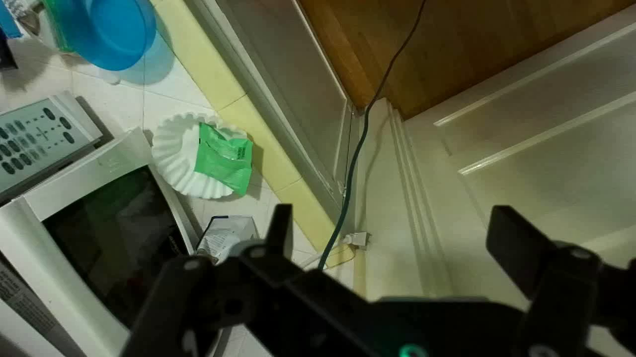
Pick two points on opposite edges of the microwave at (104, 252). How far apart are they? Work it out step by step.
Real size ≈ 23.3 cm
Opposite edges: (37, 294), (182, 206)
Size in pixels = √((182 − 37)² + (294 − 206)²) = 170 px
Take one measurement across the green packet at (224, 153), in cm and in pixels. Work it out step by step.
Real size ≈ 7.9 cm
Opposite edges: (216, 179), (231, 132)
Size in pixels = √((231 − 216)² + (179 − 132)²) = 49 px
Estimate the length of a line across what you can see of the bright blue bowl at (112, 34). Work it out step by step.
Real size ≈ 11.1 cm
Opposite edges: (64, 35), (154, 35)
Size in pixels = 154 − 64 = 90 px
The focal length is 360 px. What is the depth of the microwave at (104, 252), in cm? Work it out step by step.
Distance = focal length × real size / size in pixels = 360 × 23.3 / 170 = 49.3 cm
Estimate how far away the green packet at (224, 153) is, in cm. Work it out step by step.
Distance = focal length × real size / size in pixels = 360 × 7.9 / 49 = 58.0 cm
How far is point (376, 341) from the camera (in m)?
0.072
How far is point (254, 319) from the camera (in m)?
0.116
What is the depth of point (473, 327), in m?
0.086
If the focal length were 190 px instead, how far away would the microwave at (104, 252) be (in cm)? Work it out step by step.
Distance = focal length × real size / size in pixels = 190 × 23.3 / 170 = 26.0 cm
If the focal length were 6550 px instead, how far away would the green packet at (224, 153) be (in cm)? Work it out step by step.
Distance = focal length × real size / size in pixels = 6550 × 7.9 / 49 = 1056.0 cm
